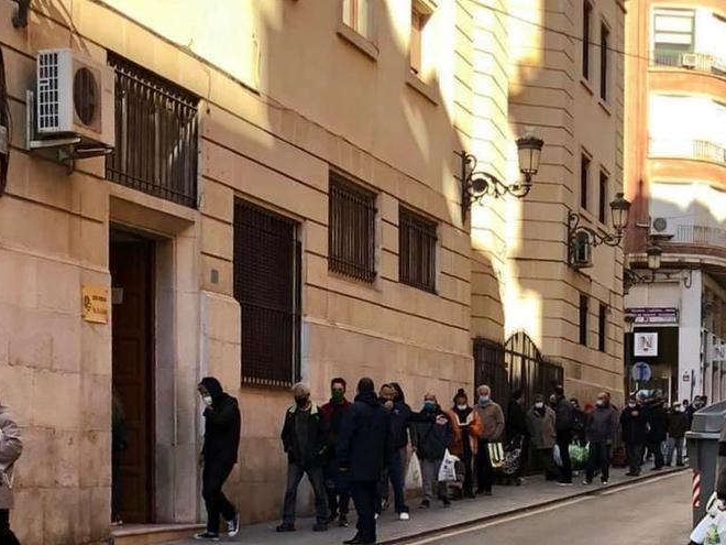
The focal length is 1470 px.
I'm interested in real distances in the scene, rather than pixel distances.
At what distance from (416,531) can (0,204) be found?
704 centimetres

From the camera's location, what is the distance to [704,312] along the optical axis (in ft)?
166

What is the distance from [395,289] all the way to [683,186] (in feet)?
99.3

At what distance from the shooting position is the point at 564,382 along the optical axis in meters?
31.9

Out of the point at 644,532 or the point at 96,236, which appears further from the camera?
the point at 644,532

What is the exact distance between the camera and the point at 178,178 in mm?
15284

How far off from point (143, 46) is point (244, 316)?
12.4 ft

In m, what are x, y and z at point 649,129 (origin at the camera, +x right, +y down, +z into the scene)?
(9.63, -4.80, 49.61)

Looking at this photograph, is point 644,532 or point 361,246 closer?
point 644,532

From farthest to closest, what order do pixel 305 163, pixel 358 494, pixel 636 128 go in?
pixel 636 128, pixel 305 163, pixel 358 494

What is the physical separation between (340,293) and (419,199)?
3.82 m

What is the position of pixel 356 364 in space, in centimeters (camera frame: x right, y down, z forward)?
(-8, 124, 1972)

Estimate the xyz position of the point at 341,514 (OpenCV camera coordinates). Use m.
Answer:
(-0.25, 2.78, 16.95)

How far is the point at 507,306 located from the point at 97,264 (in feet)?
61.9

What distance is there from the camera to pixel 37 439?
12.2 m

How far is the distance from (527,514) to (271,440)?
4495mm

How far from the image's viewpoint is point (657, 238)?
39.8m

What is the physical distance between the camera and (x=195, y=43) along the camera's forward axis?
1563cm

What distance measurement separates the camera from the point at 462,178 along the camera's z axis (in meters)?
25.0

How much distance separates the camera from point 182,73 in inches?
597

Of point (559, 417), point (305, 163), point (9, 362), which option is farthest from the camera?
point (559, 417)

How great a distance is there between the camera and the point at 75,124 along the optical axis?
12130 mm

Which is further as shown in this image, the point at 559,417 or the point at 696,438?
the point at 559,417
